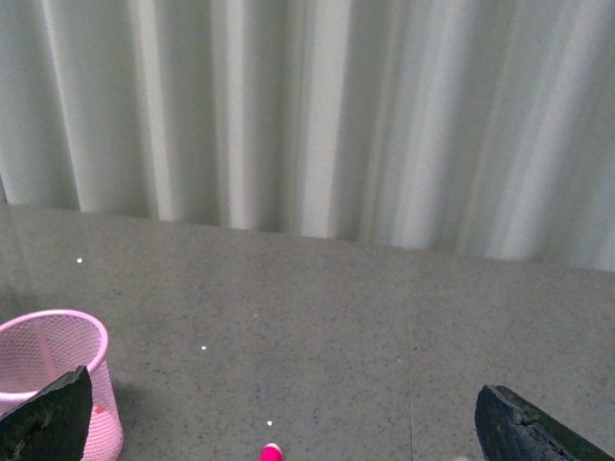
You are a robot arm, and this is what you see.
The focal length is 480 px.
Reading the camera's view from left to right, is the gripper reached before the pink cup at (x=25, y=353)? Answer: no
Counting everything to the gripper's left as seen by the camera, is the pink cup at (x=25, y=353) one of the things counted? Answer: yes
